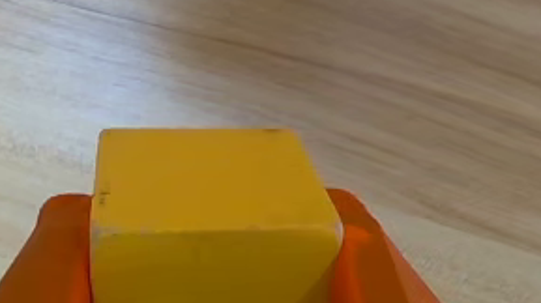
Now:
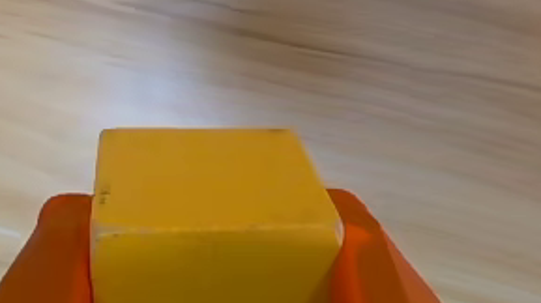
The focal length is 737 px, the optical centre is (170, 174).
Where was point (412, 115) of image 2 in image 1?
[179, 82]
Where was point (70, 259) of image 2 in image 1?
on the gripper
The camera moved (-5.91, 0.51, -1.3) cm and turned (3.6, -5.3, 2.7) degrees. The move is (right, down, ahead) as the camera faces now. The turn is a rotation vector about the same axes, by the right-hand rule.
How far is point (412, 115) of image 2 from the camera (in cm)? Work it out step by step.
Same point in image 1: (179, 82)
Lens distortion: small
Corrected for the turn = (179, 82) rotated by (-3.6, 5.3, -2.7) degrees = (244, 126)
Parallax in x = 244 - 412 = -168 px
Pixels from centre = 244 - 170 = 74 px
Depth = (focal length × move right - pixels from centre × move ahead) / parallax = (737 × (-5.91) - 74 × (-1.3)) / (-168) = (-4355.67 - (-96.2)) / (-168) = -4259.47 / (-168) = 25.4 cm
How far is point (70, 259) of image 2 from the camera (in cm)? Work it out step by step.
Same point in image 1: it moves with the camera, so can't triangulate
Depth ≈ 12.1 cm
